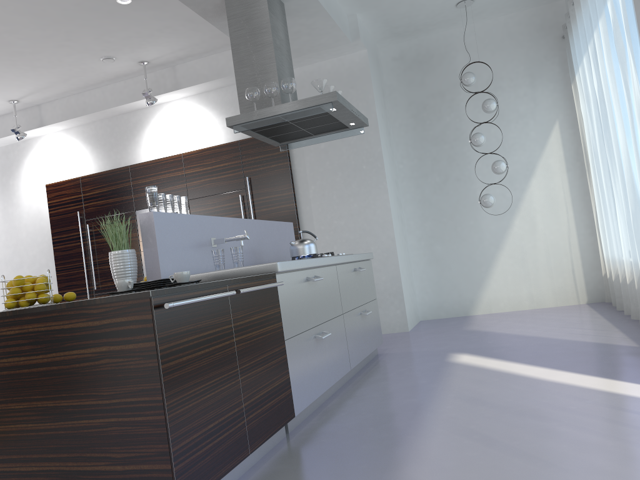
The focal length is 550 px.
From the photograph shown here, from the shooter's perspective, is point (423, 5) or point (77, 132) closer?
point (423, 5)

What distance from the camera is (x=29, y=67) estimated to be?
243 inches

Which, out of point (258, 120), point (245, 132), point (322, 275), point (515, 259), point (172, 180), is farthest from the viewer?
point (172, 180)

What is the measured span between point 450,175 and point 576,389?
414 cm

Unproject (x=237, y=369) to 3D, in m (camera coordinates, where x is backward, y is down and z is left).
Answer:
(-2.40, 0.56, 0.36)

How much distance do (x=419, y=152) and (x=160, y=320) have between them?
5.49 meters

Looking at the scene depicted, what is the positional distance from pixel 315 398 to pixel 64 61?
5001 millimetres

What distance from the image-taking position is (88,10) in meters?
5.15

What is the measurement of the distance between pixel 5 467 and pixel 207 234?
1.90 meters

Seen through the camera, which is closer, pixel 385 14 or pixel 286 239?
pixel 286 239

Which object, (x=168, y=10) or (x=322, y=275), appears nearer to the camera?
(x=322, y=275)

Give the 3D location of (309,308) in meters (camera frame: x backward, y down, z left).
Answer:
(-3.33, 0.41, 0.07)

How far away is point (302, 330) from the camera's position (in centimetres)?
318

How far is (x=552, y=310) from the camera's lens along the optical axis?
242 inches

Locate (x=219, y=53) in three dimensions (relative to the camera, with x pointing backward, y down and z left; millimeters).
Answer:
(-6524, -2196, 1181)

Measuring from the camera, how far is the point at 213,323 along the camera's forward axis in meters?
2.27

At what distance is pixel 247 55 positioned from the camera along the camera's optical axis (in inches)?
180

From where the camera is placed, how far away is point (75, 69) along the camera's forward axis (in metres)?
6.42

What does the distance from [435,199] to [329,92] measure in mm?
3187

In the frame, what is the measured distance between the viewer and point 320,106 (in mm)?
4082

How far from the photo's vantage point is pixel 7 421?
6.93ft

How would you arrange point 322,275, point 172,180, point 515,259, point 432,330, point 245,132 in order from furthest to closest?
point 172,180 → point 515,259 → point 432,330 → point 245,132 → point 322,275

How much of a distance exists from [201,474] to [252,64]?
11.2 ft
